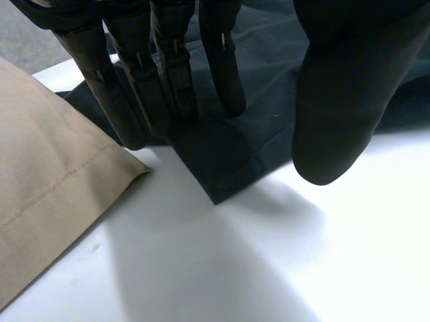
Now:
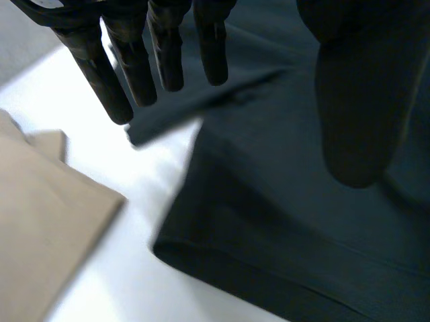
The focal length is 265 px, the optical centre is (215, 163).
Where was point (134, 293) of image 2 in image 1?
out of view
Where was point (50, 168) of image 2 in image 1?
[54, 122]
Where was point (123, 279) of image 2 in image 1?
[114, 310]
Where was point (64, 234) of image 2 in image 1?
[43, 215]
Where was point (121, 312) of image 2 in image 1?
out of view
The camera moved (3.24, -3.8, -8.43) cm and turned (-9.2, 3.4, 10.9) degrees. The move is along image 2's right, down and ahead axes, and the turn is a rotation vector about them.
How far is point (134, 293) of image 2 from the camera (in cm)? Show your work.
In image 1: out of view, so can't triangulate
Depth ≈ 20.8 cm
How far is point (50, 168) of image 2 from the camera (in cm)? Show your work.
In image 1: (54, 122)
Lens distortion: small
With the camera's turn undone = (54, 122) rotated by (9.2, -3.4, -10.9) degrees = (17, 110)
Shift in y = 110 - 168 = -58 px
Pixels from centre = 110 - 163 = -53 px
Depth = (focal length × move down - pixels from centre × move ahead) / shift = (265 × (-3.8) - (-53) × (-8.43)) / (-58) = (-1007 - 446.79) / (-58) = -1453.79 / (-58) = 25.1 cm
